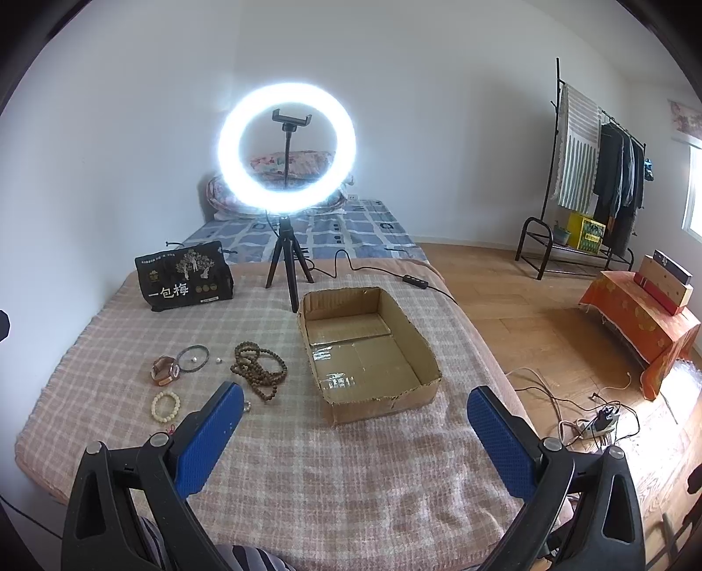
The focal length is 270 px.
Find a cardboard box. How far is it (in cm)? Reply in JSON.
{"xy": [371, 361], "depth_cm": 44.8}
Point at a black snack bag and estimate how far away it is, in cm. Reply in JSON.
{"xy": [196, 274], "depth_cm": 55.0}
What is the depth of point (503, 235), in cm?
192.9
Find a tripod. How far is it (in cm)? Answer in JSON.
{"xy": [286, 242], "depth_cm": 55.8}
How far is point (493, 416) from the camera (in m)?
0.081
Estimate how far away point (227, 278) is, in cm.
57.8
